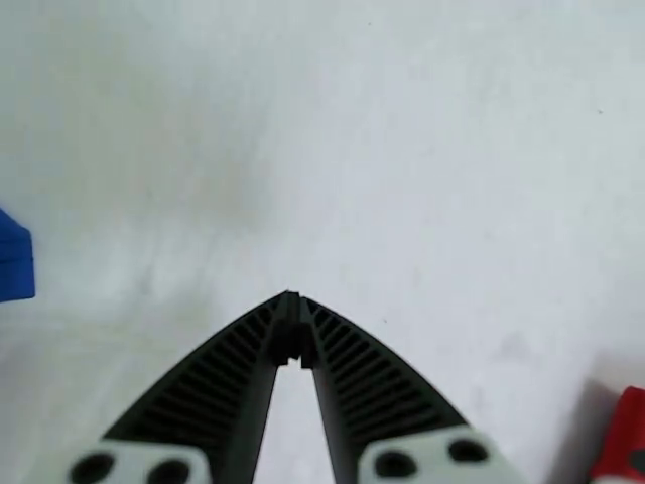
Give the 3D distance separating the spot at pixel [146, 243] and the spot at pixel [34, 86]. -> 5.9 cm
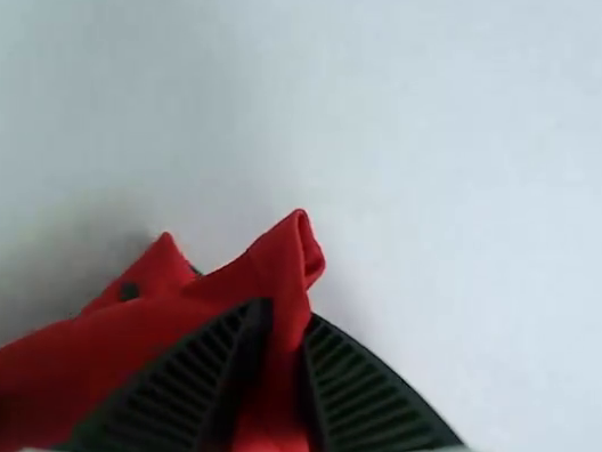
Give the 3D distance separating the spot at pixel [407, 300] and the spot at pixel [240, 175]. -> 8.5 cm
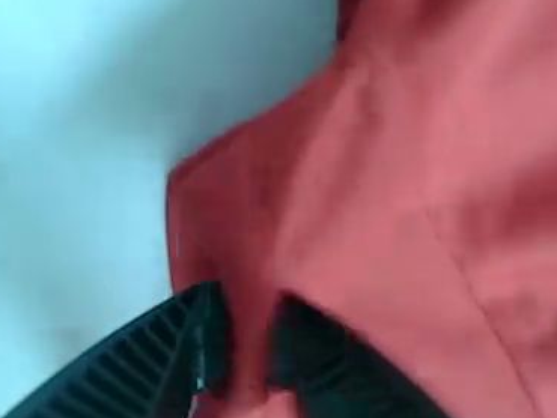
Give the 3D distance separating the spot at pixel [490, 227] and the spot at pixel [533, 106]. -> 3.0 cm
